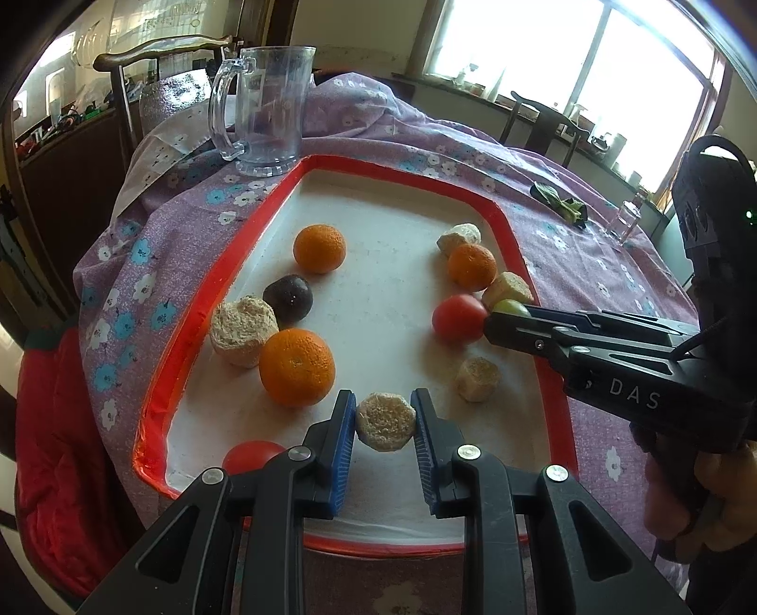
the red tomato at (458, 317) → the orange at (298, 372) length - 9.6 cm
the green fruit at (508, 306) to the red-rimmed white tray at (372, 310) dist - 8.5 cm
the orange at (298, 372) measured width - 3.3 cm
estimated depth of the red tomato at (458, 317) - 16.6 cm
